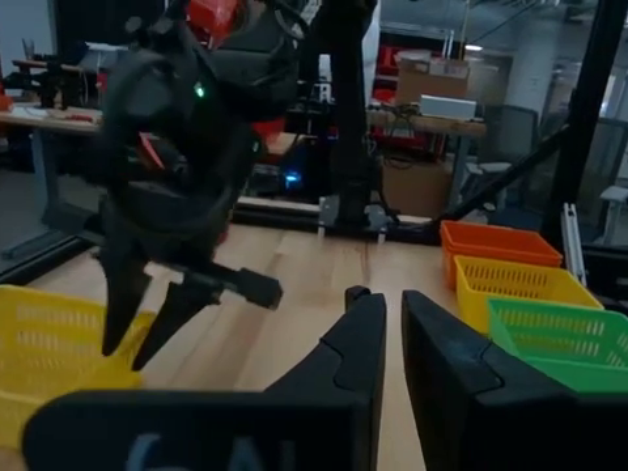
The horizontal and vertical correction to target the green basket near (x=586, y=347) is 23.9 centimetres right and 21.8 centimetres down.
The depth at the green basket is 46.9 centimetres.
